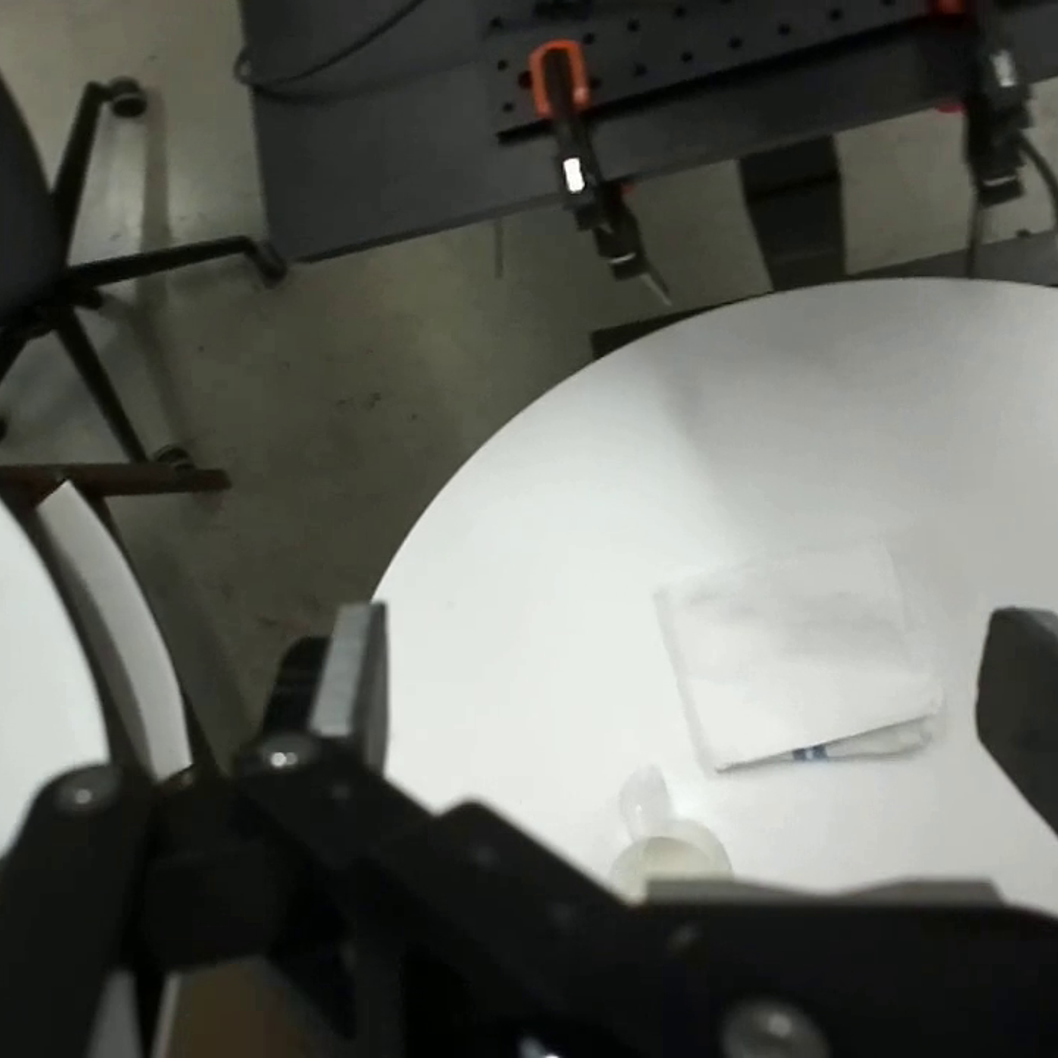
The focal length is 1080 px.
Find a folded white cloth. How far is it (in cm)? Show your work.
Position in the image: (800, 656)
Edges: (676, 677), (929, 642)
Apparent span = sqrt((929 - 676)^2 + (677 - 642)^2) = 255 px
True span ≈ 19.3 cm
Depth = focal length * true span / apparent span = 1080 * 19.3 / 255 = 81.7 cm
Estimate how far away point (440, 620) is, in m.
0.96
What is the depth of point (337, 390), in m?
2.21
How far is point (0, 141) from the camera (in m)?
1.71
